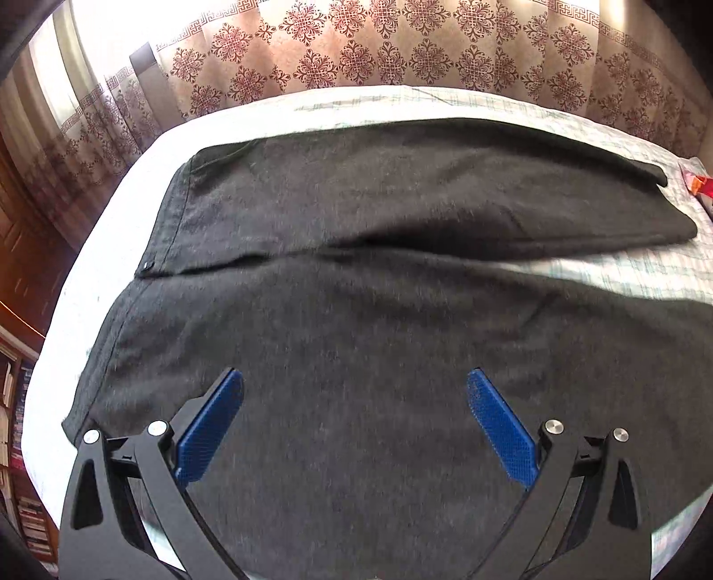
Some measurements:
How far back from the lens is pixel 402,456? 0.150 m.
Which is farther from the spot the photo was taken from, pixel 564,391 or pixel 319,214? Pixel 319,214.
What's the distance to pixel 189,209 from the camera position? 0.291 m.
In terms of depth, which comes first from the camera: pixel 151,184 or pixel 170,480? Pixel 170,480.
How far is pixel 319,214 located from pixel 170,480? 0.231 m.
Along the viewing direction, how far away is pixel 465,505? 0.126 m.
